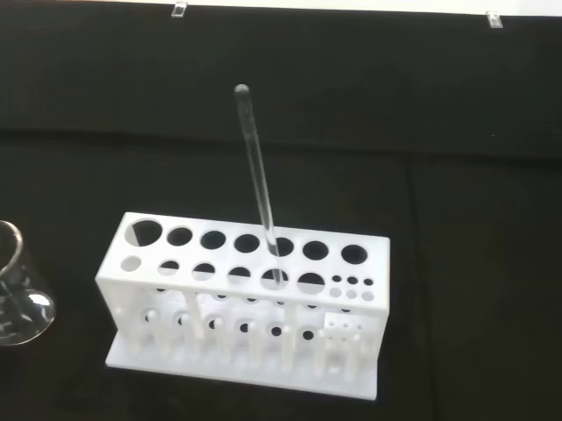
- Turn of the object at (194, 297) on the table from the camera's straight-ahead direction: 81 deg
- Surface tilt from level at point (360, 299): 3 deg
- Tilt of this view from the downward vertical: 42 deg
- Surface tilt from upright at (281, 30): 90 deg
